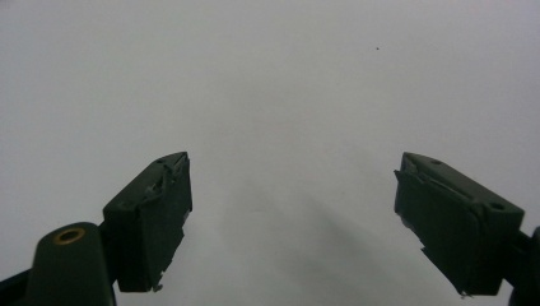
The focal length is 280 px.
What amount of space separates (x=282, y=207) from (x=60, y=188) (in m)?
0.100

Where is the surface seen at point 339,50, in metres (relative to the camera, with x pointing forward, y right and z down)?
(0.188, 0.048, -0.070)

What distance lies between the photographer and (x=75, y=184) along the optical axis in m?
0.125

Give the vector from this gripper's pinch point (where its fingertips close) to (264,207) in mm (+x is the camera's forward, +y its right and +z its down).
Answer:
(15, -11, 19)

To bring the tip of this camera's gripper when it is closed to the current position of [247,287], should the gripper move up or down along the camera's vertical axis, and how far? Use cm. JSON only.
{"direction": "down", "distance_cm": 4.7}

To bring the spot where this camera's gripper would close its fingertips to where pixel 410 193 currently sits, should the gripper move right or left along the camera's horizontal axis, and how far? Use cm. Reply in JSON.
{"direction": "right", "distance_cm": 3.5}

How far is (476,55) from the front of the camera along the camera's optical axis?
0.201 m

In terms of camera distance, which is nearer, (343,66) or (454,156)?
(454,156)

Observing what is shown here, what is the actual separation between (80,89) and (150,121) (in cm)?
4.6

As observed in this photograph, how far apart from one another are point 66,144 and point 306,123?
122 millimetres

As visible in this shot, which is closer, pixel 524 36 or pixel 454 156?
pixel 454 156

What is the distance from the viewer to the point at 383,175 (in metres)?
0.142

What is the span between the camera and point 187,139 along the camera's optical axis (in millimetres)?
142

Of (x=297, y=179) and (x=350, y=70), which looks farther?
(x=350, y=70)

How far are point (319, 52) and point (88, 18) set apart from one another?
154 mm

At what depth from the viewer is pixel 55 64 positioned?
0.158 metres

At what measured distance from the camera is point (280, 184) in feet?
0.440

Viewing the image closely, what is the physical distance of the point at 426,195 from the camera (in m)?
0.078

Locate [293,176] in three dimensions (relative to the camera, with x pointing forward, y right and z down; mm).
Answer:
(137, 12, 12)

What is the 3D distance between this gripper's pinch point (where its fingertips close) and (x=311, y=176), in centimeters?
2.9

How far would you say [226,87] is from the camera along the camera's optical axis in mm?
162

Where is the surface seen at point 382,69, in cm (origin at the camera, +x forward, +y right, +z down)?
(18.3, 7.5, -5.5)

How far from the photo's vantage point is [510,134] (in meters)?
0.164

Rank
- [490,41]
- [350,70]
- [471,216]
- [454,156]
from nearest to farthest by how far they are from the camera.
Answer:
[471,216], [454,156], [350,70], [490,41]

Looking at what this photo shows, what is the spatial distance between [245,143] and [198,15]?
0.110 metres

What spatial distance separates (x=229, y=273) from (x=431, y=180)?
0.270 ft

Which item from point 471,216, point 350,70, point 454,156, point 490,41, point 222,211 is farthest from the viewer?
point 490,41
